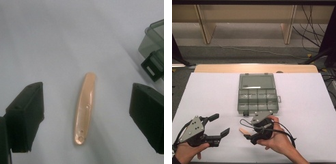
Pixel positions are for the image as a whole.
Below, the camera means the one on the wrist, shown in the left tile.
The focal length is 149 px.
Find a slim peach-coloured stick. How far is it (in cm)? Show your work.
Position in the image: (85, 105)
Opposite edges: (77, 144), (91, 72)
Span in the image = sqrt((91 - 77)**2 + (144 - 72)**2) = 73 px
Physical span ~ 8.2 cm
Depth = focal length * physical span / span in the image = 149 * 8.2 / 73 = 16.7 cm
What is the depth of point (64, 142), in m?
0.15
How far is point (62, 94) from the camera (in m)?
0.17
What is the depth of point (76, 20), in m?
0.23
